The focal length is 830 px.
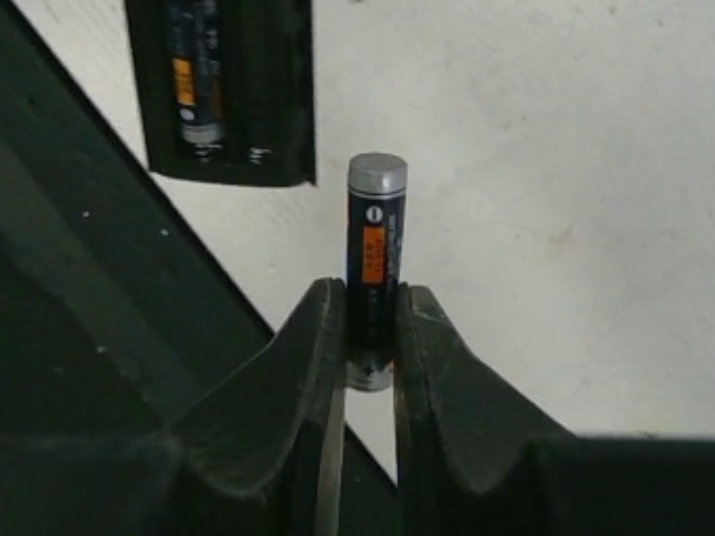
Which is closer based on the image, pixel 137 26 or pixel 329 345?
pixel 329 345

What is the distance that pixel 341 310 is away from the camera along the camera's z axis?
12.6 cm

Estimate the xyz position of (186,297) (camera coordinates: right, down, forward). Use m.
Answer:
(-0.075, 0.012, 0.369)

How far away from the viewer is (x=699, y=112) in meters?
0.33

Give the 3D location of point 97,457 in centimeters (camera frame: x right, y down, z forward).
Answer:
(-1.0, 0.8, 3.5)

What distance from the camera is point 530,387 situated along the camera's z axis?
37.1 cm

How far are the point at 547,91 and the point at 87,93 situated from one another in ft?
0.63

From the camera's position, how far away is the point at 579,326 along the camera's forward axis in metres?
0.36

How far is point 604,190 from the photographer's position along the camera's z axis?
1.121 feet

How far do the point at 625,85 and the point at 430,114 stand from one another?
8.0cm

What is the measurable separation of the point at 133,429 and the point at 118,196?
0.11 metres

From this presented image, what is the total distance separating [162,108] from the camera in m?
0.17

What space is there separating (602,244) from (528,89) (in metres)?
0.07

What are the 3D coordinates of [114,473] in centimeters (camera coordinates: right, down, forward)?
(-1.0, 0.8, 3.4)

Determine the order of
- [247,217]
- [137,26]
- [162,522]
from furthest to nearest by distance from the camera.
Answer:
[247,217]
[137,26]
[162,522]

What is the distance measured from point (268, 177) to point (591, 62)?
7.67 inches

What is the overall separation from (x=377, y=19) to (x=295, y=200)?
0.272ft

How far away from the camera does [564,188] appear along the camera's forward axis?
0.34 m

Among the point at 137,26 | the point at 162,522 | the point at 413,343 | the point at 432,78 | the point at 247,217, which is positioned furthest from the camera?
the point at 247,217

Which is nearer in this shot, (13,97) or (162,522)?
(162,522)

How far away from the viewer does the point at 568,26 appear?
0.32 m

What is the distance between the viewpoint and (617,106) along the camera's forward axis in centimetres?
33.1

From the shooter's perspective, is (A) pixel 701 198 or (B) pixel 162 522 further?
(A) pixel 701 198
